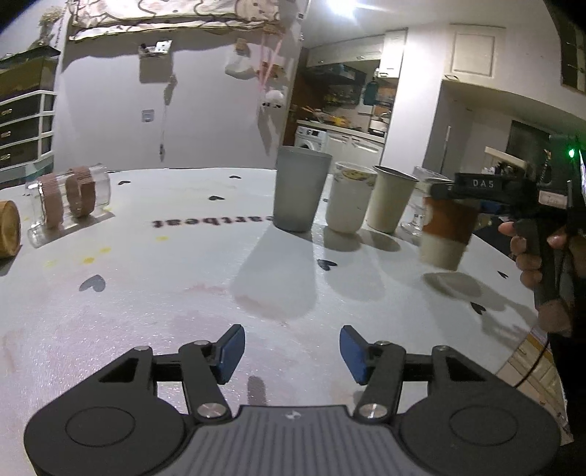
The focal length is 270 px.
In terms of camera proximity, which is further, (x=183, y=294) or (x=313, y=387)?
(x=183, y=294)

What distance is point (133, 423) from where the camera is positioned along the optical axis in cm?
4.9

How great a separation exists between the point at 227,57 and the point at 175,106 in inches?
12.71

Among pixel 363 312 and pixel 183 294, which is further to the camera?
pixel 363 312

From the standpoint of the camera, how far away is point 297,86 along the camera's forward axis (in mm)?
2952

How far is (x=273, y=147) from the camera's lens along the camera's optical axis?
127.4cm

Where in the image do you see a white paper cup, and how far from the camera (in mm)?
(350, 198), 372 mm

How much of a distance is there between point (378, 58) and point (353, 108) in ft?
3.13

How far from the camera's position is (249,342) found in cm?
19.6

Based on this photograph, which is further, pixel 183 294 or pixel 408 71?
pixel 408 71

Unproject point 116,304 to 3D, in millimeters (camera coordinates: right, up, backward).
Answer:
(-149, -31, -196)

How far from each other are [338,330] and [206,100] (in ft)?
3.95

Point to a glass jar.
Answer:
[70,200]

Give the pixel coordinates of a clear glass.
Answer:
(418, 205)

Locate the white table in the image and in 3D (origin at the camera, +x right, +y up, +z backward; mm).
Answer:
(165, 293), at (-112, -23, -223)

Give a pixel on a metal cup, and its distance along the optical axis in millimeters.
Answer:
(392, 200), 418 millimeters

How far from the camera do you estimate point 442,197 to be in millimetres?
247

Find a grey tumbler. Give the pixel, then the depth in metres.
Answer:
(300,189), 0.349 metres

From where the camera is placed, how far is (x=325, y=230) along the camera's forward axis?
40.8 cm

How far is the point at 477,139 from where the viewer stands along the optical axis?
1633 millimetres

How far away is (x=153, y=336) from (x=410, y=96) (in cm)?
221.5

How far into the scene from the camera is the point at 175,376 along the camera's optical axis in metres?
0.09

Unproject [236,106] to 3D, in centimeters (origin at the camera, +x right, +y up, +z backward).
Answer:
(-25.6, 74.5, -108.7)
